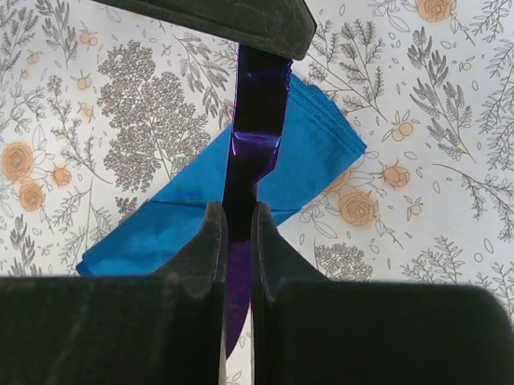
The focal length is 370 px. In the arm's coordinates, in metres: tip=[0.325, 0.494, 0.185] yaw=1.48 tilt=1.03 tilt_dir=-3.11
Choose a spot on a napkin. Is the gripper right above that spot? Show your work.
Napkin: at (321, 144)
Where the gripper would land: (242, 212)
Gap right in the picture ≈ 0.032 m
Gap up in the picture ≈ 0.055 m
Picture right, in the arm's axes = (cos(yaw), sin(yaw)) = (cos(1.48), sin(1.48)) = (0.091, 0.996)
Picture up, in the arm's axes = (-sin(yaw), cos(yaw)) = (-0.996, 0.091)
Move = gap right × picture right + gap up × picture up = 0.032 × (0.091, 0.996) + 0.055 × (-0.996, 0.091) = (-0.052, 0.037) m
Target = tip + move = (0.325, 0.494) + (-0.052, 0.037) = (0.273, 0.531) m
Length of the move = √((-0.052)² + 0.037²) = 0.064 m
Lined up (within 0.02 m)? 0.064 ≥ 0.02, so no
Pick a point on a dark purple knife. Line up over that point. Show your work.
Dark purple knife: at (262, 72)
Where the gripper would land: (242, 212)
Gap right in the picture ≈ 0.013 m
Gap up in the picture ≈ 0.048 m
Picture right, in the arm's axes = (cos(yaw), sin(yaw)) = (cos(1.48), sin(1.48)) = (0.091, 0.996)
Picture up, in the arm's axes = (-sin(yaw), cos(yaw)) = (-0.996, 0.091)
Move = gap right × picture right + gap up × picture up = 0.013 × (0.091, 0.996) + 0.048 × (-0.996, 0.091) = (-0.047, 0.017) m
Target = tip + move = (0.325, 0.494) + (-0.047, 0.017) = (0.278, 0.511) m
Length of the move = √((-0.047)² + 0.017²) = 0.050 m
Lined up already (within 0.02 m)? 0.050 ≥ 0.02, so no
